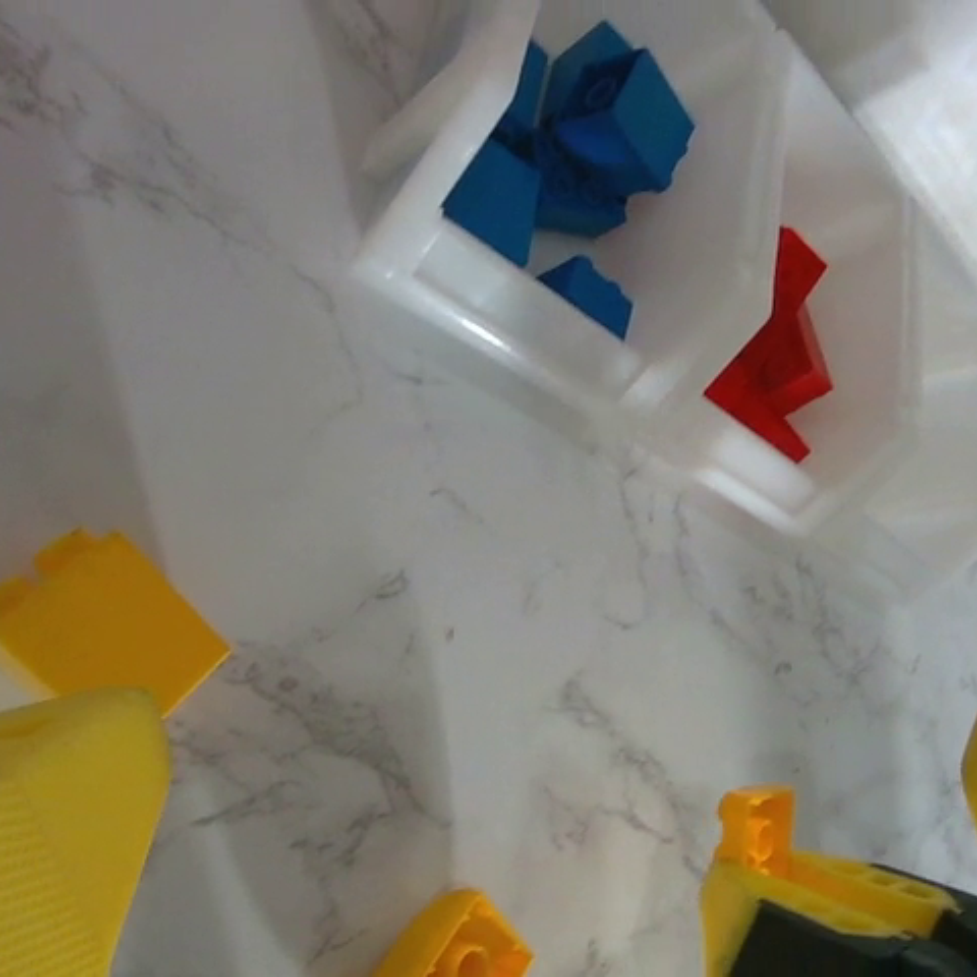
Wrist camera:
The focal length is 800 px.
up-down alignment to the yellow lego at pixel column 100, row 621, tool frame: down: 0.036 m
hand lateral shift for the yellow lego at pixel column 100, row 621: left: 0.100 m
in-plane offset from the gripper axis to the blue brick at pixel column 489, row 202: left: 0.027 m, up: 0.024 m
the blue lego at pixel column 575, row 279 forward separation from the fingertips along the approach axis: 0.216 m
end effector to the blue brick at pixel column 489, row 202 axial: 0.207 m
